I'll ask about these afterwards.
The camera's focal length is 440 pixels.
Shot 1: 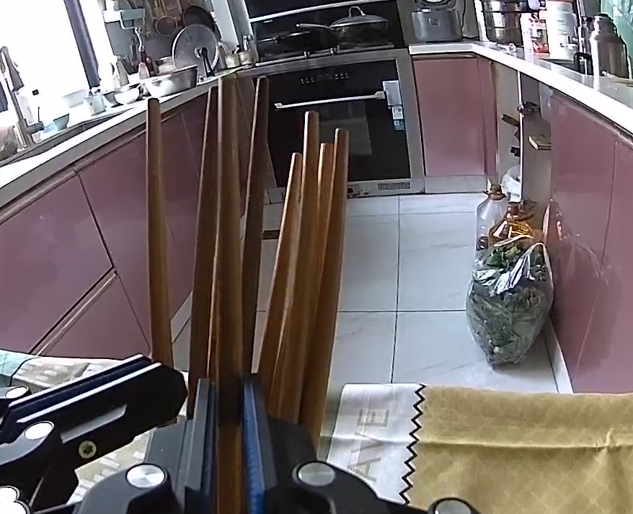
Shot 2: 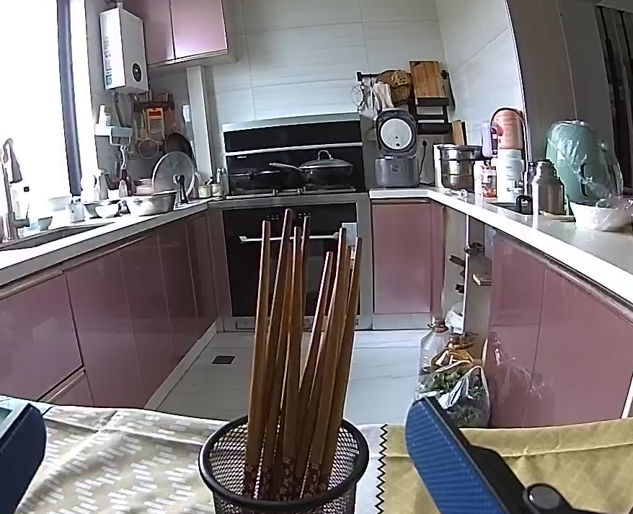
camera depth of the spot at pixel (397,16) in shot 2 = 2.71 metres
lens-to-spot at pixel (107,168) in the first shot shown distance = 1.18 metres
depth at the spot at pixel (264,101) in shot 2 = 2.88 metres
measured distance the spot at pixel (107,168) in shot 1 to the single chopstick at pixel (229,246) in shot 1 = 1.21 metres
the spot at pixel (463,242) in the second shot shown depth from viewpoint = 1.83 metres
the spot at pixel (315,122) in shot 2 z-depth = 2.75 metres
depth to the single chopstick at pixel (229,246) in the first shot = 0.14 metres
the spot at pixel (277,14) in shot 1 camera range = 2.36 metres
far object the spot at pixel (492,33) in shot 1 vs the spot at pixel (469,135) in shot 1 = the spot at pixel (469,135) in shot 1
